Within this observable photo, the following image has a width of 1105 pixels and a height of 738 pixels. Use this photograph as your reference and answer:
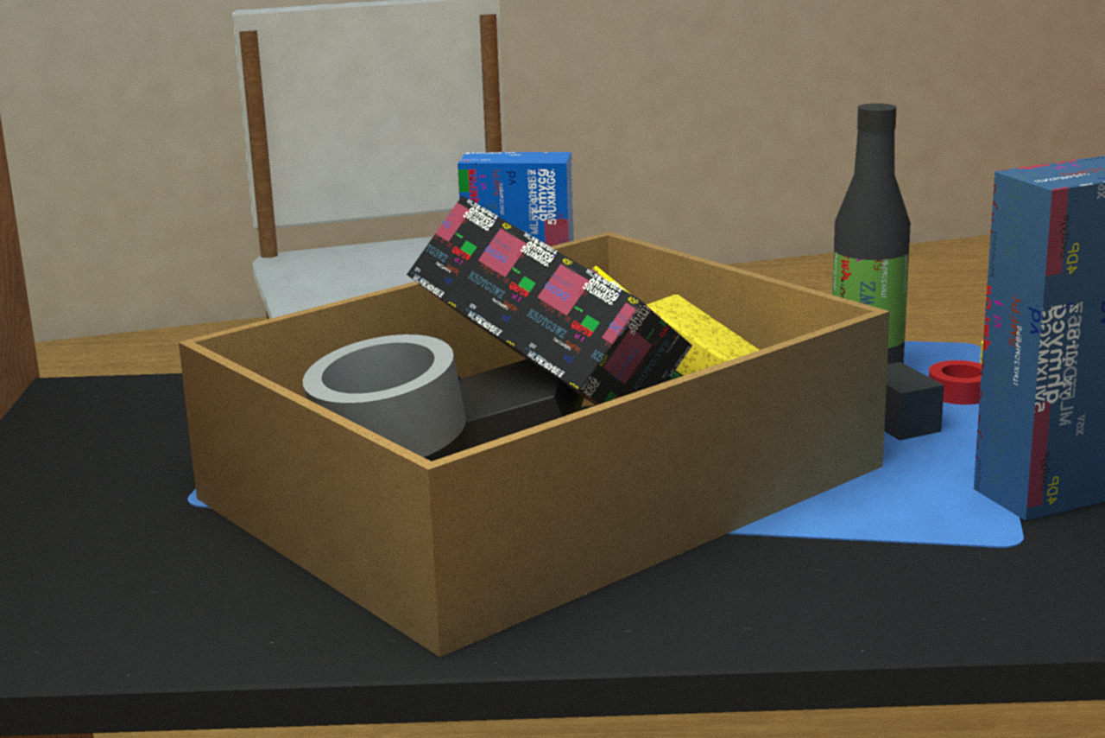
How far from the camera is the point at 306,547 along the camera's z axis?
1.043 m

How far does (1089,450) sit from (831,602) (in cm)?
23.3

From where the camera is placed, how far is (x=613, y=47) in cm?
379.9

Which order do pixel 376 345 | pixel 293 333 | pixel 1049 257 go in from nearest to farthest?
pixel 1049 257 → pixel 376 345 → pixel 293 333

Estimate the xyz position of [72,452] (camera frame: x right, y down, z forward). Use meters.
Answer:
(-0.374, 0.065, 1.252)

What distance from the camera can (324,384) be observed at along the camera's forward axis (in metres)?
1.068

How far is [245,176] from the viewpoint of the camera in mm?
3662

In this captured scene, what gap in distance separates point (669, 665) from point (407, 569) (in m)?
0.163

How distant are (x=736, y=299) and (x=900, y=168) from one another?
118.19 inches

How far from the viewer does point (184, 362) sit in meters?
1.120

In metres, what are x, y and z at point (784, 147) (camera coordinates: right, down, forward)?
(0.578, -0.552, 4.004)

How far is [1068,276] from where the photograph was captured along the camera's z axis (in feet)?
3.390

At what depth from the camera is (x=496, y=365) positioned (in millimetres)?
1302

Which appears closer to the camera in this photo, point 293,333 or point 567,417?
point 567,417

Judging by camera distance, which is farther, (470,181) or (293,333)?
(470,181)

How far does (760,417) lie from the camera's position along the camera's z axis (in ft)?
3.526

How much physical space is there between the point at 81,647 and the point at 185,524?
0.554ft

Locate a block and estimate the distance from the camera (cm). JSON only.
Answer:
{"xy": [912, 403], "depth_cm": 121.5}
